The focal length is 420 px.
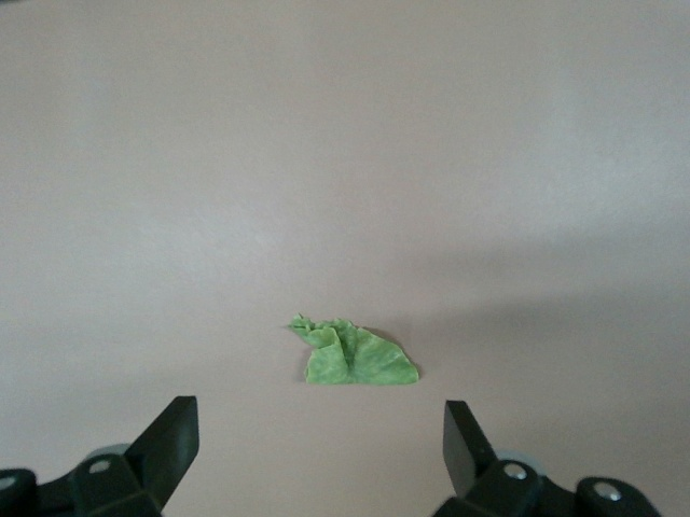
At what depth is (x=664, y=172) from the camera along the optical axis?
1.448 feet

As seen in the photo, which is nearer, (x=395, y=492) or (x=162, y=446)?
(x=162, y=446)

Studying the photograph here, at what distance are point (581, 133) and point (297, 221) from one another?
31.8cm

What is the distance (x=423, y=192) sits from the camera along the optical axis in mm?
448

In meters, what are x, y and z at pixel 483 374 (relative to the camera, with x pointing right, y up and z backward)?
(0.146, -0.120, -0.451)

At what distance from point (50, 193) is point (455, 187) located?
44.4 cm

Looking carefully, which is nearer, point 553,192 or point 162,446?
point 162,446

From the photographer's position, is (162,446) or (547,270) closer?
(162,446)

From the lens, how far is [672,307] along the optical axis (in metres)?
0.444

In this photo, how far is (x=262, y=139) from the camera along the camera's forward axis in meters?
0.450

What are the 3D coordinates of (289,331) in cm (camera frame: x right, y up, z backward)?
(-6.4, -7.4, -45.5)

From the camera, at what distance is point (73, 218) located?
457mm

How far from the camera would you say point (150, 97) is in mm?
452

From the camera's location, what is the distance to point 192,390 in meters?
0.459

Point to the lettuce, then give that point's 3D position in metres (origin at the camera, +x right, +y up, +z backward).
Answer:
(356, 358), at (0.008, -0.101, -0.443)

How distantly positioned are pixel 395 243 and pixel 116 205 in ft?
1.007

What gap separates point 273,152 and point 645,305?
43.3 cm

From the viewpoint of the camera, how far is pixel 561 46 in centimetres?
44.0
